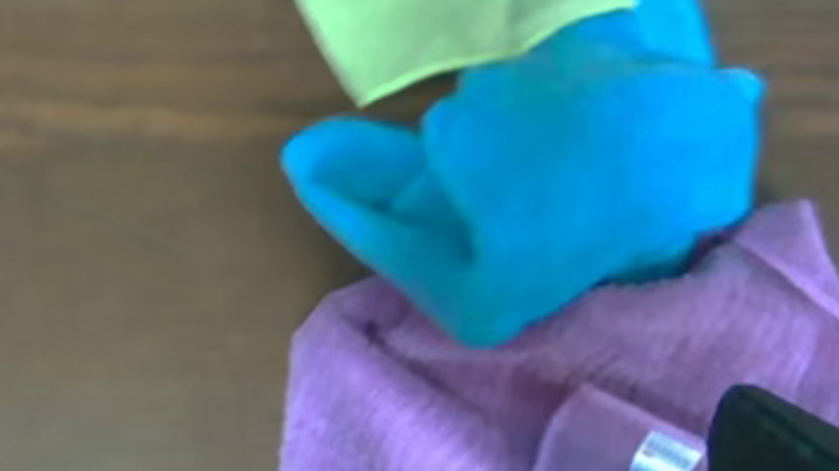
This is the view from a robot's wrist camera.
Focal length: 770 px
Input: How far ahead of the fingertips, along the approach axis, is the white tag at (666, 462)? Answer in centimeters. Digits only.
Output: 15.9
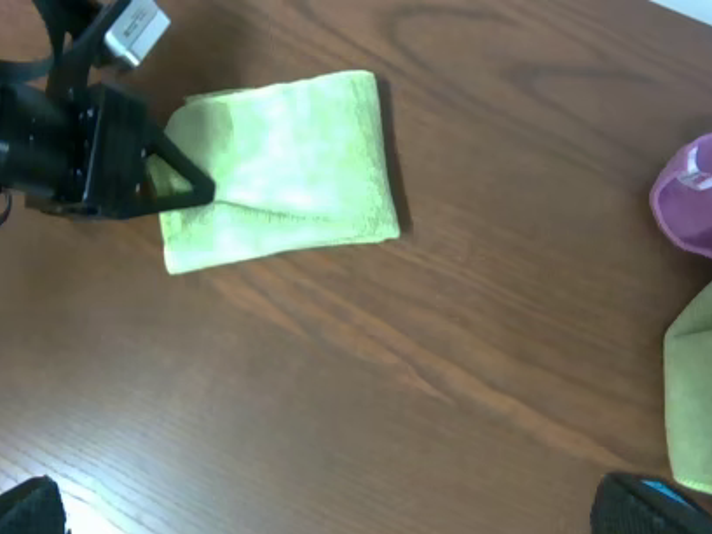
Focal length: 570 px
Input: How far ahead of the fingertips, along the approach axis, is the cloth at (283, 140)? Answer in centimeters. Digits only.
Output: 32.8
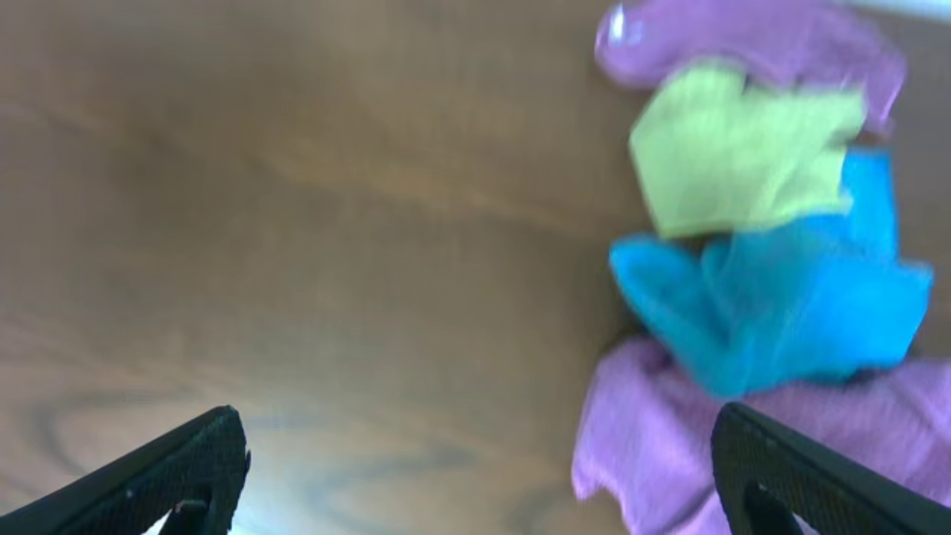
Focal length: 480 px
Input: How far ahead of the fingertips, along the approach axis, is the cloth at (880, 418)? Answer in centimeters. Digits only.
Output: 18.0
